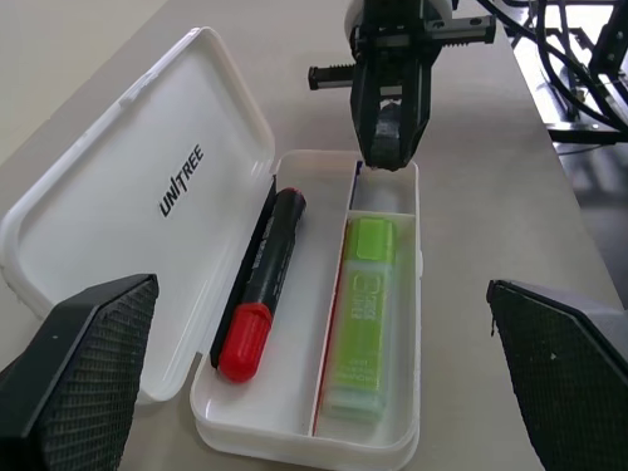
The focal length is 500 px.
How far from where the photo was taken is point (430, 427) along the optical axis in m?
0.196

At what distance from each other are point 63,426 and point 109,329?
1.8cm

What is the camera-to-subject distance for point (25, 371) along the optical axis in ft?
0.202

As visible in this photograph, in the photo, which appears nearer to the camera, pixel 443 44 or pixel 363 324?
pixel 363 324

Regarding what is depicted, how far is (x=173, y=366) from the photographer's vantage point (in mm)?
195

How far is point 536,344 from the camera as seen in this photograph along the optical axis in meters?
0.083

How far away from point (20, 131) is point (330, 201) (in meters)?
0.295

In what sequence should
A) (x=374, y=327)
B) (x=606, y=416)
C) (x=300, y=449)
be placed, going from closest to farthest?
1. (x=606, y=416)
2. (x=300, y=449)
3. (x=374, y=327)

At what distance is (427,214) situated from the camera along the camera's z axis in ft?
0.981

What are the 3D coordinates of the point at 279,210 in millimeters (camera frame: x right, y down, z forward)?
(-20, -14, 278)

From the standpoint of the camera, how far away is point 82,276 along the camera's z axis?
6.53 inches

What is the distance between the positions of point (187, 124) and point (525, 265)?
189mm

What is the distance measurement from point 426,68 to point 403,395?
18.6 cm

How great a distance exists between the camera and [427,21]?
0.943ft

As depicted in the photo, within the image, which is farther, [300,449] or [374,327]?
[374,327]

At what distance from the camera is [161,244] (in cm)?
20.7

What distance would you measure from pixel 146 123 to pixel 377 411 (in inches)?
6.14

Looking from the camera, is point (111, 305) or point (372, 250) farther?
point (372, 250)

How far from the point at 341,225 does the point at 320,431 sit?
0.425 feet

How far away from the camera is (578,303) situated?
0.079 meters

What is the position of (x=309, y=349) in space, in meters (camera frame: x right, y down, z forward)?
(-0.002, 0.052, 0.224)

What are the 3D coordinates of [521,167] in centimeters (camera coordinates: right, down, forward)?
(13.8, -4.5, 33.8)

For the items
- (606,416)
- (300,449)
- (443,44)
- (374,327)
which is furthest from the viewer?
(443,44)
